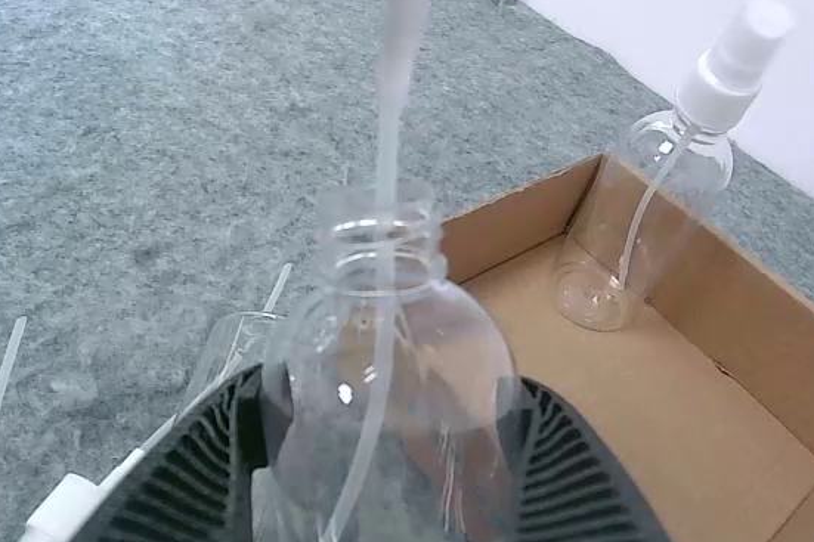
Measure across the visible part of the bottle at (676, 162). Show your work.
True size ~ 4.0 cm
Edges: (629, 129), (718, 192)
Size in pixels = sqrt((718 - 629)**2 + (192 - 129)**2) = 109 px
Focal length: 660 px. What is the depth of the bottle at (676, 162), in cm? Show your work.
Depth = focal length * true size / size in pixels = 660 * 4.0 / 109 = 24.2 cm
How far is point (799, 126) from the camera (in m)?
0.402
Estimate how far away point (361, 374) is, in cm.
11.2
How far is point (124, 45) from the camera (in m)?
0.354
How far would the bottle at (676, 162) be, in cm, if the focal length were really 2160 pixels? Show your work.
Depth = focal length * true size / size in pixels = 2160 * 4.0 / 109 = 79.3 cm
